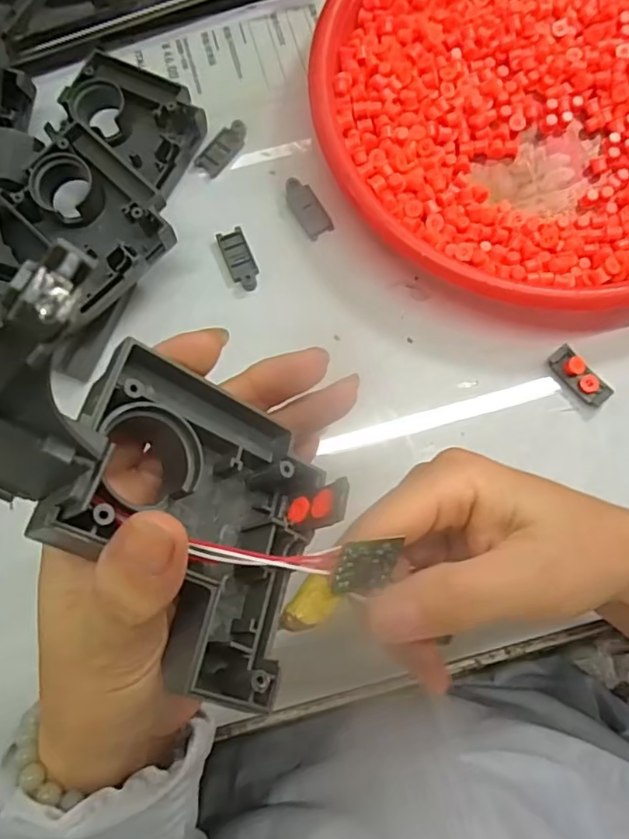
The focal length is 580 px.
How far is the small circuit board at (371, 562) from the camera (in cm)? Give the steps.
Edge pixels: (333, 589), (404, 539)
Actual span ≈ 2.7 cm
Span in the image = √((404 − 333)² + (589 − 539)²) = 87 px
Distance from the camera = focal length × actual span ÷ span in the image = 580 × 2.7 ÷ 87 = 18.0 cm
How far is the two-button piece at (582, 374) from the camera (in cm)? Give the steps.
Edge pixels: (552, 353), (603, 404)
Actual span ≈ 3.7 cm
Span in the image = √((603 − 552)² + (404 − 353)²) = 72 px
Distance from the camera = focal length × actual span ÷ span in the image = 580 × 3.7 ÷ 72 = 29.8 cm
